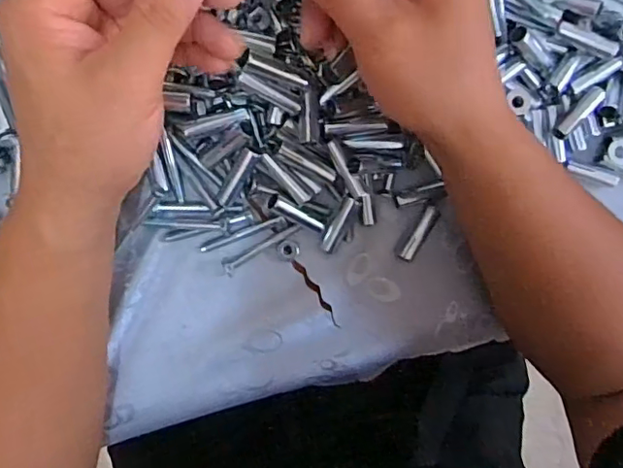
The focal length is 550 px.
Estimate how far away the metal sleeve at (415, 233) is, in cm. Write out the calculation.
Edge pixels: (436, 206), (400, 259)
Actual size ≈ 4.2 cm
Size in the image = √((436 - 400)² + (259 - 206)²) = 64 px
Depth = focal length × actual size / size in the image = 550 × 4.2 / 64 = 36.1 cm
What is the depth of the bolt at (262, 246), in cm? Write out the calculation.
Edge pixels: (225, 272), (295, 225)
Actual size ≈ 5.4 cm
Size in the image = √((295 - 225)² + (272 - 225)²) = 84 px
Depth = focal length × actual size / size in the image = 550 × 5.4 / 84 = 35.4 cm
